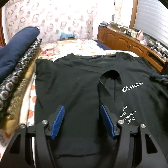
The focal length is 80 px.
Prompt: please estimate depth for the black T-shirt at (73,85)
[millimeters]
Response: 180 millimeters

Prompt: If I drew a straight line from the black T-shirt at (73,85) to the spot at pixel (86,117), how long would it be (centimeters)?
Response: 7.8 centimeters

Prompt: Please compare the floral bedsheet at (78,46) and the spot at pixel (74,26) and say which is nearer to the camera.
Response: the floral bedsheet at (78,46)

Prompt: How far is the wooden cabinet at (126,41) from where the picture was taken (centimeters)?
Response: 121.2 centimeters

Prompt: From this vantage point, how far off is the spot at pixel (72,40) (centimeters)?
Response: 120.5 centimeters

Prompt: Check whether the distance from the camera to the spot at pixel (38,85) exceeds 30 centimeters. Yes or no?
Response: no

